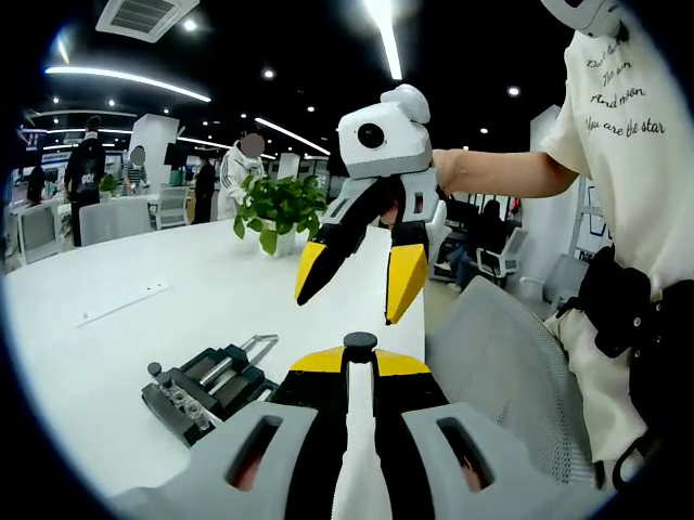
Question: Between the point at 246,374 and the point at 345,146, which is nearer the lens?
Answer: The point at 345,146

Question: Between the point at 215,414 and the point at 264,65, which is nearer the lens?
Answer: The point at 215,414

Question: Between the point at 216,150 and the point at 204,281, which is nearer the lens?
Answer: The point at 204,281

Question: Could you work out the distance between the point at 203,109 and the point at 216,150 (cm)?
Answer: 127.4 cm

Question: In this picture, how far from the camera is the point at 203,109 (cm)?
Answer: 337.0 cm

